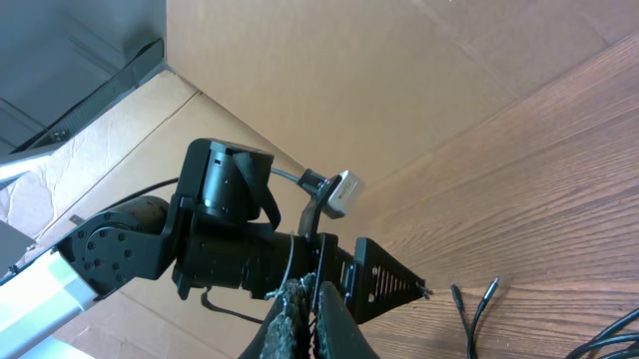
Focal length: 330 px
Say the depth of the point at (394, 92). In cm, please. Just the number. 70.9
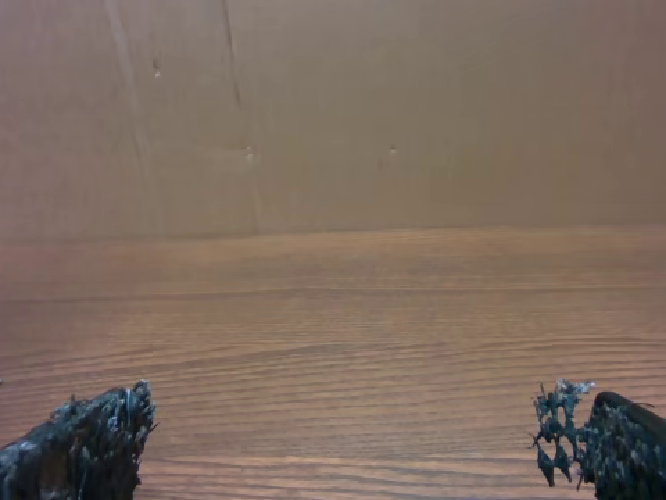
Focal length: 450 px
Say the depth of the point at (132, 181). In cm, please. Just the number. 64.3
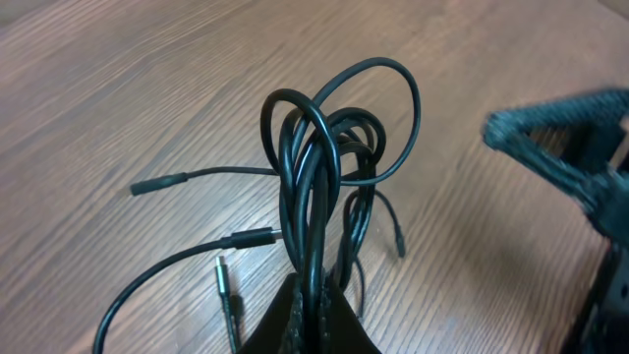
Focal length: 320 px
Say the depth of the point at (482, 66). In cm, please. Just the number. 47.7
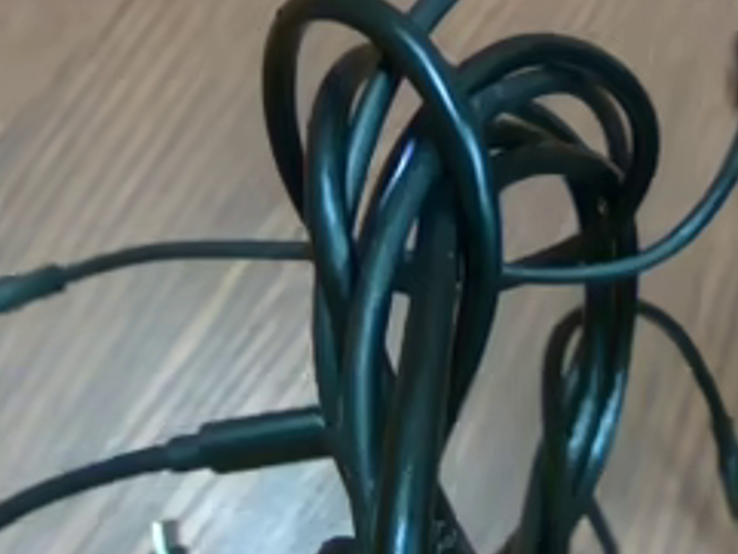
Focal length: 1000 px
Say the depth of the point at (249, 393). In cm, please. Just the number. 37.4
